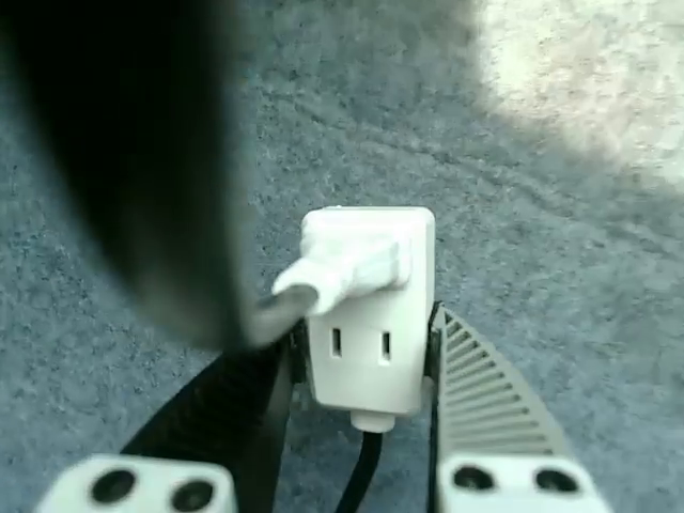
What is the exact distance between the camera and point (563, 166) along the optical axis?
0.487ft

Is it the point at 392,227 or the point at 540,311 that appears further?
the point at 540,311

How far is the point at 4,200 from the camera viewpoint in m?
0.19

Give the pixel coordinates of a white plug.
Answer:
[348,267]

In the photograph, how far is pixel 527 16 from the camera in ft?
0.48

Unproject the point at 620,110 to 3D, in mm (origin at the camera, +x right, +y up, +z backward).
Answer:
(83, 43, -144)

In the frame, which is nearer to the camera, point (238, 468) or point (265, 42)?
point (238, 468)

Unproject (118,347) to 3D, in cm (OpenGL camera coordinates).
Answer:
(-8.6, -3.5, -18.7)

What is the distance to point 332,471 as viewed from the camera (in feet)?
0.57

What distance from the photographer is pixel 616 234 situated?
0.15 m

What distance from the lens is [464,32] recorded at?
0.15 m

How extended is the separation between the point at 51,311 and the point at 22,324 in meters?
0.01

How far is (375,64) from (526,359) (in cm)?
10.7

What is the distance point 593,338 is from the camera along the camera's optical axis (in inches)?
5.95

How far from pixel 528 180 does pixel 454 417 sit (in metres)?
0.09

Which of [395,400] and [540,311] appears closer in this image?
[395,400]

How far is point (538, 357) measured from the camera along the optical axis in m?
0.15

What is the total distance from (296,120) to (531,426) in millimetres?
120

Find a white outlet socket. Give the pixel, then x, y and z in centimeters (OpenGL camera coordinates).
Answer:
[368, 370], at (0.7, -2.9, -12.1)
